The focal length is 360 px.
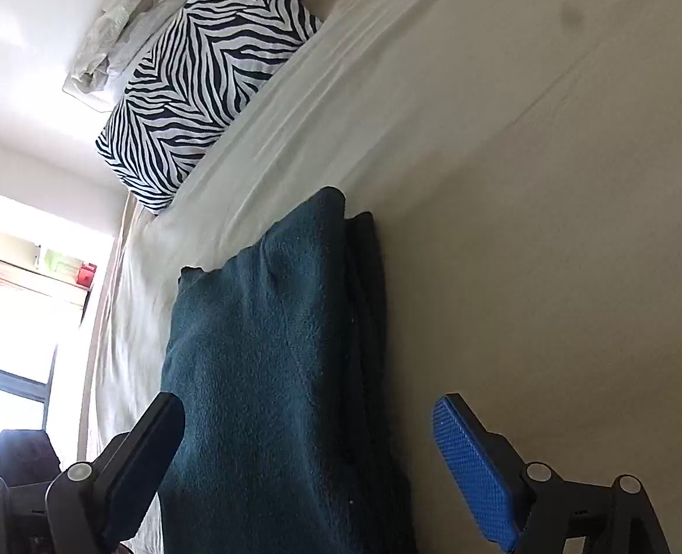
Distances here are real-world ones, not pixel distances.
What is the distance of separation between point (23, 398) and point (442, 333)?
10.467 feet

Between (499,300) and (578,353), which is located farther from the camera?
(499,300)

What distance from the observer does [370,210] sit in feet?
0.78

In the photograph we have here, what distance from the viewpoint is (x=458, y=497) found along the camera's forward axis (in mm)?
133

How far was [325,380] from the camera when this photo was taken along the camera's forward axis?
163mm

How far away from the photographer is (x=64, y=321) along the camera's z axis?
2280 millimetres

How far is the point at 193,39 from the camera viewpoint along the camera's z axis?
53.9 cm

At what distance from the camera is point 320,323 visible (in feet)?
0.59

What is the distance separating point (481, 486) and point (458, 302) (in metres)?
0.11

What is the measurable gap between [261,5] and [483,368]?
2.096 feet

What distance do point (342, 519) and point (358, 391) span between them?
62mm

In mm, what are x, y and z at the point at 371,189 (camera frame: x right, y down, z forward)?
(21, -60, 244)

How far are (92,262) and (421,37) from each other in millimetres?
2608

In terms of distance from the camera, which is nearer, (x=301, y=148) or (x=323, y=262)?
(x=323, y=262)

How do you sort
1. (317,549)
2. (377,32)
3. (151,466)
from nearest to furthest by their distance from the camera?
1. (151,466)
2. (317,549)
3. (377,32)

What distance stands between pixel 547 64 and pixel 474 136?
0.230 ft

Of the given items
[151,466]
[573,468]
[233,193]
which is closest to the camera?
[151,466]

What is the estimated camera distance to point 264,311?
0.740 feet

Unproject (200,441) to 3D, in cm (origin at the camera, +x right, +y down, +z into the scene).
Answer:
(-9.5, 11.2, 21.4)

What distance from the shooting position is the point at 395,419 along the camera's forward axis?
17.2 cm

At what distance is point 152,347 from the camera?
47.4 centimetres

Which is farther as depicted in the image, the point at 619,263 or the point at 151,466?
the point at 619,263

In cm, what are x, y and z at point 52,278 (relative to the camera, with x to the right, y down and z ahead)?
(-228.7, -3.7, 219.0)
